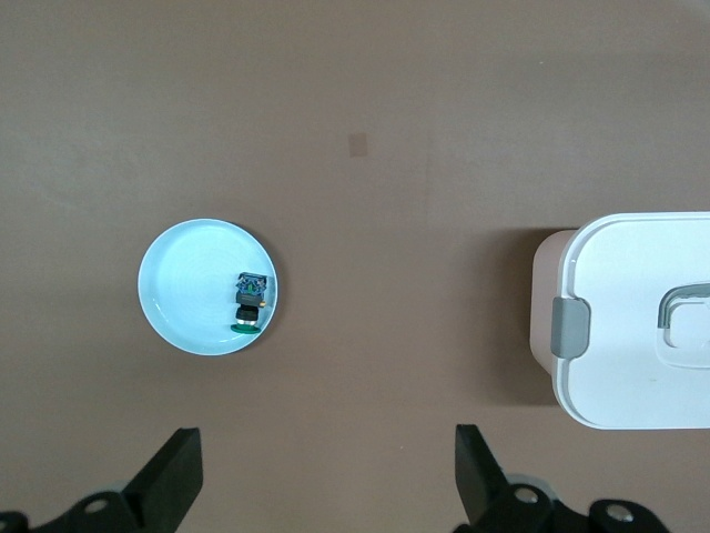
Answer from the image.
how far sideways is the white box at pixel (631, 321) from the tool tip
Looks like 0.294 m to the right.
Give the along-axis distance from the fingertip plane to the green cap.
0.397 m or so.
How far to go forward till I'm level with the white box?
0.280 m more.
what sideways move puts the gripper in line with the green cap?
Best guess: 0.130 m to the left.
